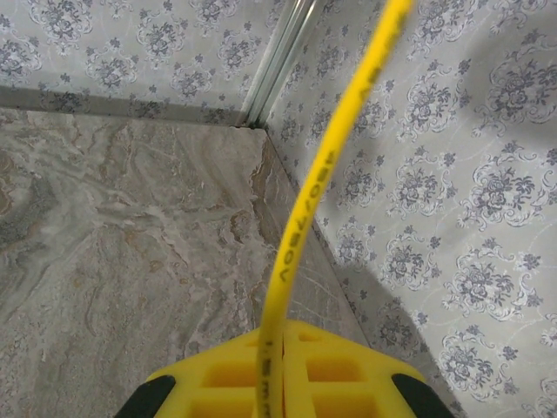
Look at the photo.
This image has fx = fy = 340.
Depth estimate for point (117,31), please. 17.4in.
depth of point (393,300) 15.9in.
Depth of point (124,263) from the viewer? 13.9in.
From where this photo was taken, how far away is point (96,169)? 16.1in.
